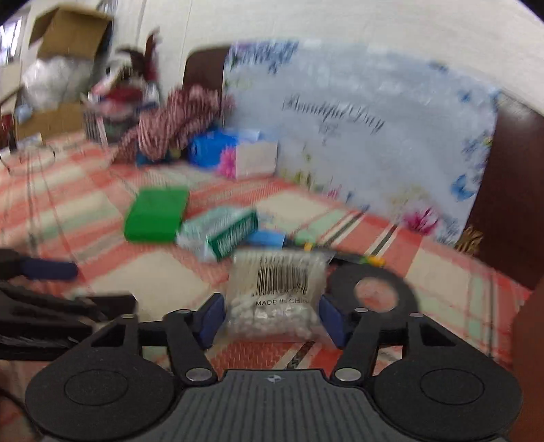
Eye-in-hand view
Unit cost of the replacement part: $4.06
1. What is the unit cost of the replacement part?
The replacement part costs $4.06 per unit.
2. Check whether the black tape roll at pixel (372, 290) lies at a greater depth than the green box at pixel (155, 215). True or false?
false
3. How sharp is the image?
It is rather soft and blurry overall.
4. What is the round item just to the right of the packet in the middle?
A dark ring-shaped roll
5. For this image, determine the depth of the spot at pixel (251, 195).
33.7 cm
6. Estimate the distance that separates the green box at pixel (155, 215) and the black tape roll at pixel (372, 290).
20.6 cm
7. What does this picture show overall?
A black gripper reaches toward a cluster of small items on a checked cloth, with patterned fabric in the background.
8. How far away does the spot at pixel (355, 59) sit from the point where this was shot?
30.2 cm
